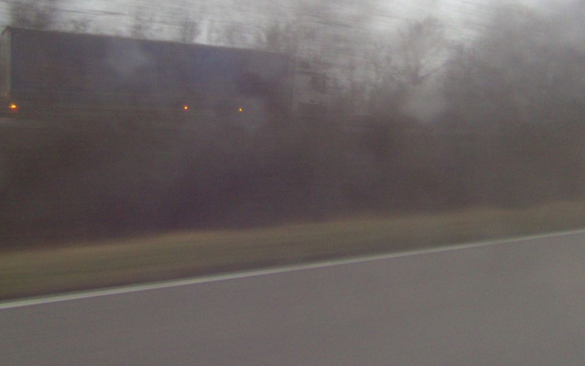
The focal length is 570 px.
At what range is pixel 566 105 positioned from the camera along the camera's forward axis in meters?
17.8

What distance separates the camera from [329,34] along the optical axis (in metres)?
12.3

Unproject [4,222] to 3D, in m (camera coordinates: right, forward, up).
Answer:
(-4.41, 8.44, -0.59)

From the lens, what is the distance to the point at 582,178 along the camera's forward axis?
17.1 meters

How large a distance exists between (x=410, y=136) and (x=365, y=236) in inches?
228

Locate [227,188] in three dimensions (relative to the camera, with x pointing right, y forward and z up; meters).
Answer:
(-1.25, 10.79, -0.09)

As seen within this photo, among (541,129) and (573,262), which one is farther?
(541,129)

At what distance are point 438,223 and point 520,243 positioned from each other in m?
1.36

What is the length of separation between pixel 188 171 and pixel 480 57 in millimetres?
10258

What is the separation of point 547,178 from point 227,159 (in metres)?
9.66

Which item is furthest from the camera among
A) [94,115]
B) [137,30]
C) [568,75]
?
[568,75]

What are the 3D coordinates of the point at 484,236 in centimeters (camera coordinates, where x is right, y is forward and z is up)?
(265, 816, -69)

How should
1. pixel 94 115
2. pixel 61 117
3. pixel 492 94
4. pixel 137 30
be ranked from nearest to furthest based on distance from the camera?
pixel 61 117, pixel 94 115, pixel 137 30, pixel 492 94

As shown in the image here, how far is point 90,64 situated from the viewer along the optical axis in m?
9.28

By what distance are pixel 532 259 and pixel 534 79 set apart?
1172 cm

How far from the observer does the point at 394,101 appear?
12.8 metres

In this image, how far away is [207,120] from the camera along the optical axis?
10.6m

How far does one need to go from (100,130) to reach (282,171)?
11.9 ft

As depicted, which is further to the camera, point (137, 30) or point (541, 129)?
point (541, 129)

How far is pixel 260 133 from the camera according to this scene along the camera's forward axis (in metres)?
10.8

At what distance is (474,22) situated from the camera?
17.0 metres

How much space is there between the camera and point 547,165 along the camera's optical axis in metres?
16.0

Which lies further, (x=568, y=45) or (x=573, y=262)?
(x=568, y=45)
